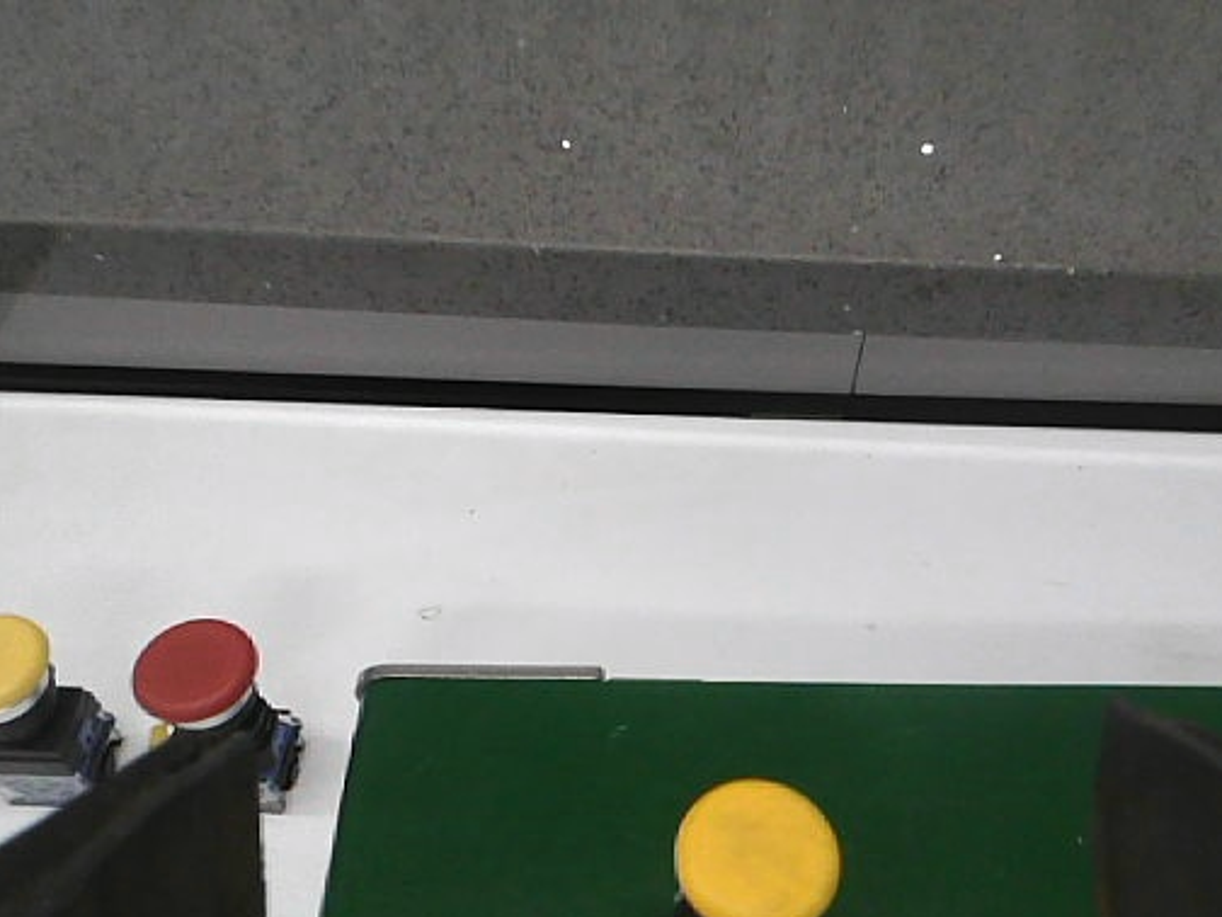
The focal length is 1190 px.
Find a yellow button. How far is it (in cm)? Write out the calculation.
Position in the image: (757, 855)
Endpoints: (677, 859), (840, 859)
Size in pixels = 840 − 677 = 163 px
Real size ≈ 3.8 cm
Depth = focal length × real size / size in pixels = 1190 × 3.8 / 163 = 27.7 cm
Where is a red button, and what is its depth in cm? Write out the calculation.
Position in the image: (197, 668)
Endpoints: (134, 671), (255, 671)
Size in pixels = 255 − 134 = 121 px
Real size ≈ 3.9 cm
Depth = focal length × real size / size in pixels = 1190 × 3.9 / 121 = 38.4 cm
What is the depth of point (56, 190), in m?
0.499
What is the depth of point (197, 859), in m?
0.087
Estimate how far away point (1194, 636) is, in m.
0.483
